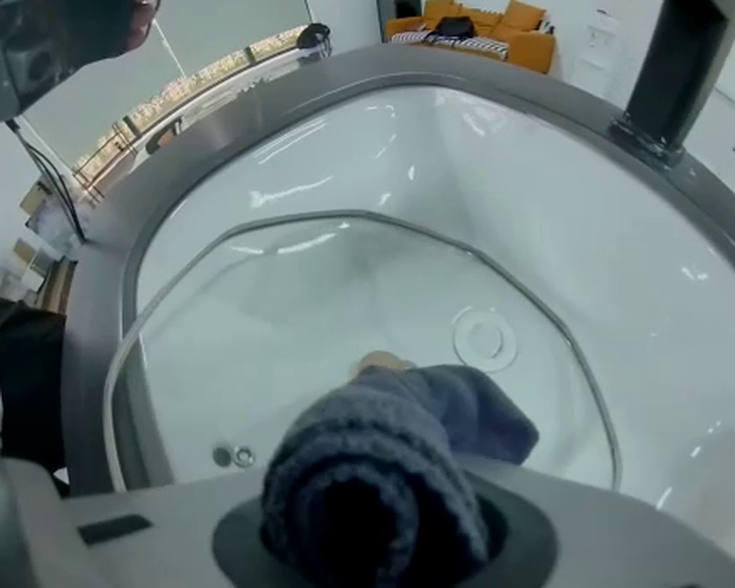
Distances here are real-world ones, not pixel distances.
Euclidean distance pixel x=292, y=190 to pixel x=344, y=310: 5 in.
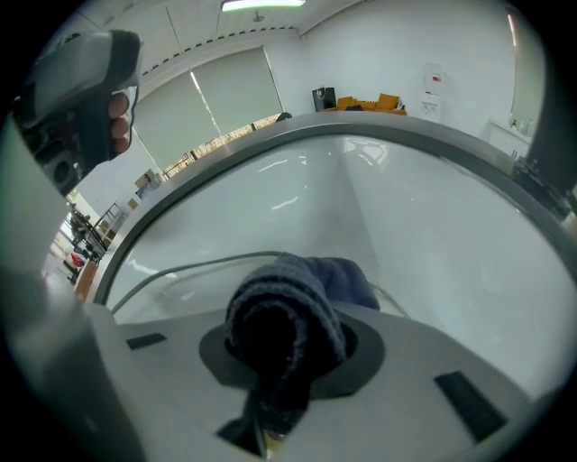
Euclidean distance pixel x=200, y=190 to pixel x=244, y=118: 146 in.
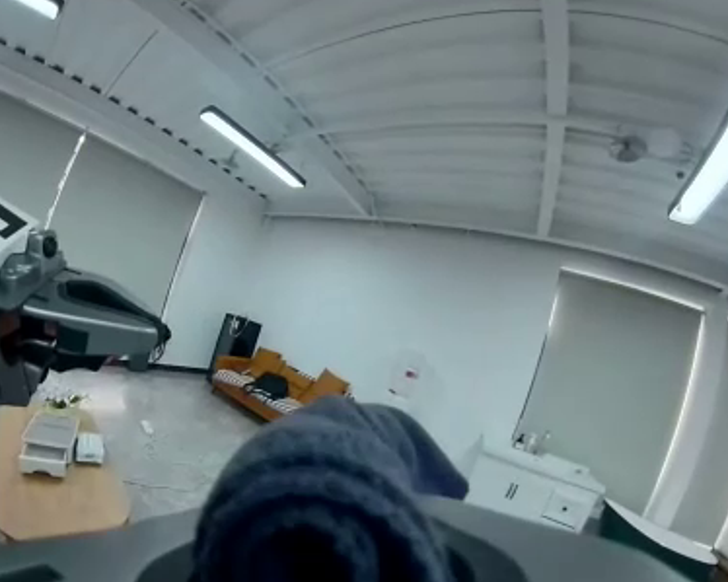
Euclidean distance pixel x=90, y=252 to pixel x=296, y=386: 111 in.
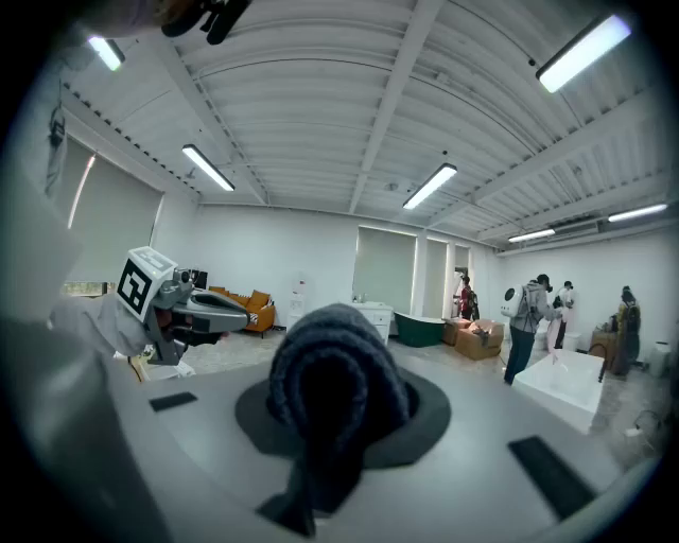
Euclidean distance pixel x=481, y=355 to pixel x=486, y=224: 115 in.
